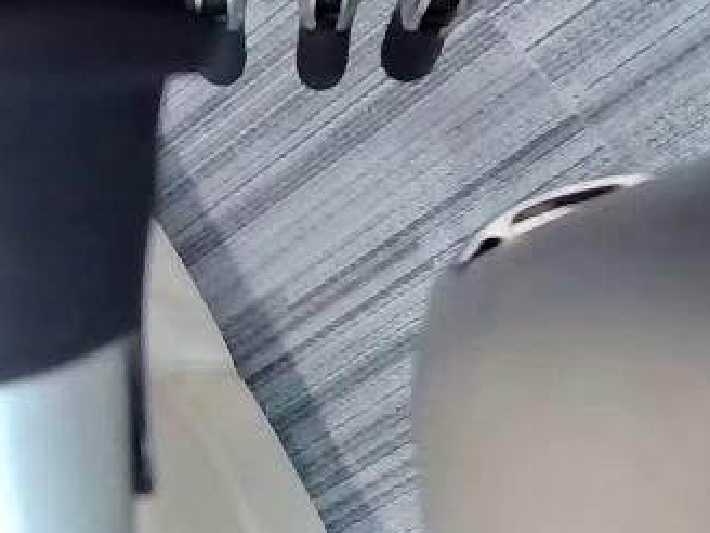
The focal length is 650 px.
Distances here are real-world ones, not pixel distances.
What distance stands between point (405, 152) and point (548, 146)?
0.404 ft

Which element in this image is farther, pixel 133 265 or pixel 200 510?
pixel 200 510

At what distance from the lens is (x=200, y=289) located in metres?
0.672

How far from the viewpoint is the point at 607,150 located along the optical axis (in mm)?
606

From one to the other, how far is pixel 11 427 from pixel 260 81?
686mm

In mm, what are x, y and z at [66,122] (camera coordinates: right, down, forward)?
(-19, -10, 41)

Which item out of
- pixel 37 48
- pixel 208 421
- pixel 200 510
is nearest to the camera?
pixel 37 48

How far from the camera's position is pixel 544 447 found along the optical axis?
0.069m

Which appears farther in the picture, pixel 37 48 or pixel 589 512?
pixel 589 512

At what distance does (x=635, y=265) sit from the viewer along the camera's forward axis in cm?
7.2

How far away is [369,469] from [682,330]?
57.6 centimetres

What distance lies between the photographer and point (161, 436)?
0.360m

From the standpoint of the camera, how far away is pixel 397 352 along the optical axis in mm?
618

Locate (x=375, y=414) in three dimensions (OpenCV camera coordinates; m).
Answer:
(0.015, 0.133, 0.614)

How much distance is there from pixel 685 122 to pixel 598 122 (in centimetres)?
6.3

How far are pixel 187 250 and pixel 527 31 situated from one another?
1.294 feet

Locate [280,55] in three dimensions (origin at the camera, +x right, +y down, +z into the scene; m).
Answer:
(-0.080, -0.229, 0.692)

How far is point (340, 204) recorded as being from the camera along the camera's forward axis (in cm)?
65.1

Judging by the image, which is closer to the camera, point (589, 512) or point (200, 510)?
point (589, 512)

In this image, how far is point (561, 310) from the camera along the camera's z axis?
2.99 inches

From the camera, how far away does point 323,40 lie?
16.4 centimetres

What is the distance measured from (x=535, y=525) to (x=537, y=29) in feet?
2.080

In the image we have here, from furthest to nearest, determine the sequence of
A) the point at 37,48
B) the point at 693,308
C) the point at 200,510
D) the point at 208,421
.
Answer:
the point at 208,421
the point at 200,510
the point at 693,308
the point at 37,48
